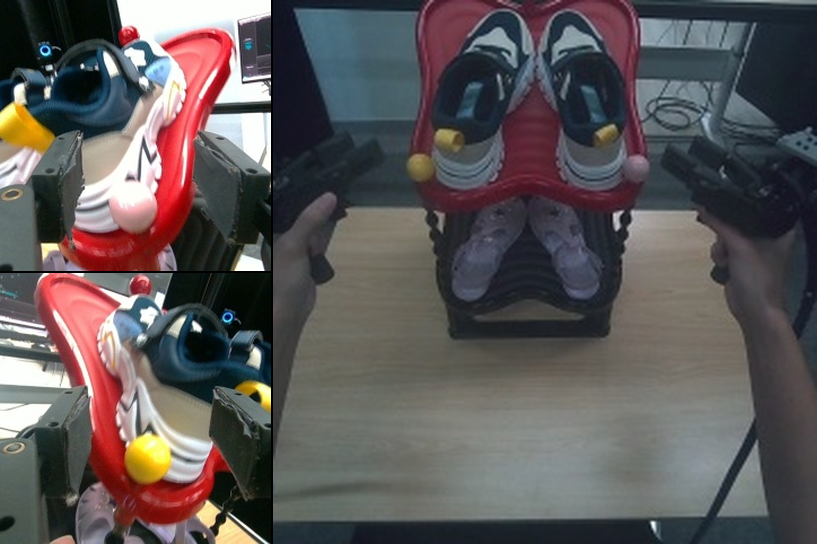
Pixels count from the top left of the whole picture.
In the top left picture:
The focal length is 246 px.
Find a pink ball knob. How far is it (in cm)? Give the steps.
Location: (133, 207)
Edge pixels: (122, 229), (143, 185)
Size in pixels = sqrt((143 - 122)**2 + (229 - 185)**2) = 49 px
Physical size ~ 3.0 cm
Distance from the camera = focal length * physical size / size in pixels = 246 * 3.0 / 49 = 15.1 cm
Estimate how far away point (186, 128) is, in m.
0.206
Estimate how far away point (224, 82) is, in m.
0.248
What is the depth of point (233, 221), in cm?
7.6
